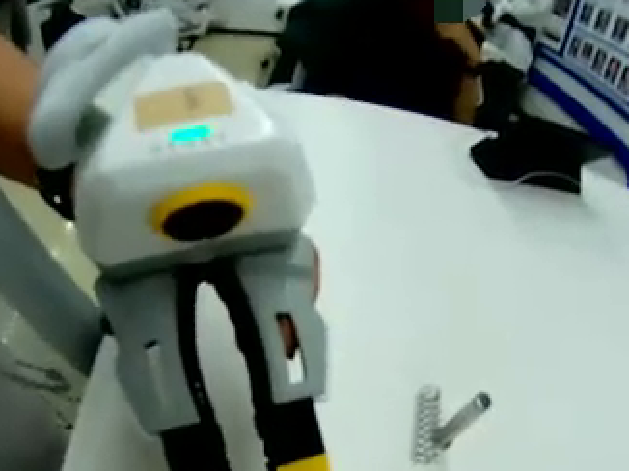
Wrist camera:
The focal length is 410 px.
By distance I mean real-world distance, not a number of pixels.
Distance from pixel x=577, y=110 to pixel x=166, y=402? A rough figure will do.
141 inches

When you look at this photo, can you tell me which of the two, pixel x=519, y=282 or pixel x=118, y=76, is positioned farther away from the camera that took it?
pixel x=519, y=282

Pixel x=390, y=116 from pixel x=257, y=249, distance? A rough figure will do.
22 inches

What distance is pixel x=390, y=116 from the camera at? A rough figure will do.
25 inches

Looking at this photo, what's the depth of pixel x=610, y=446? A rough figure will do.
10 inches

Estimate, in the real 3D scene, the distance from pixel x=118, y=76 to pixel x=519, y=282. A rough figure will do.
15 inches

